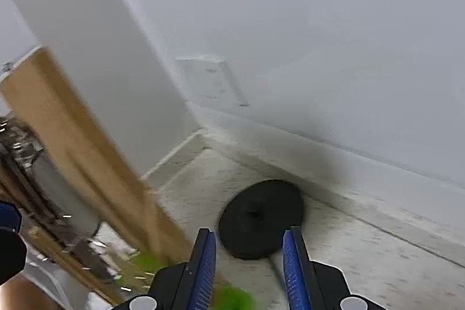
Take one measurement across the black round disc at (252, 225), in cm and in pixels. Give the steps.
Physical size ≈ 15.6 cm
Endpoints: (225, 248), (298, 187)
Size in the image = sqrt((298 - 225)^2 + (248 - 187)^2) = 95 px
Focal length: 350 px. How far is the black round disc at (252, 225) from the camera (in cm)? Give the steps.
Distance = focal length * physical size / size in the image = 350 * 15.6 / 95 = 57.5 cm
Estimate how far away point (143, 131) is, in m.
0.760
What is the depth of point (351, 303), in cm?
7.8
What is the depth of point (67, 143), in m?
0.323
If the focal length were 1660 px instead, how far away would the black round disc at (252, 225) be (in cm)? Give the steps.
Distance = focal length * physical size / size in the image = 1660 * 15.6 / 95 = 272.6 cm
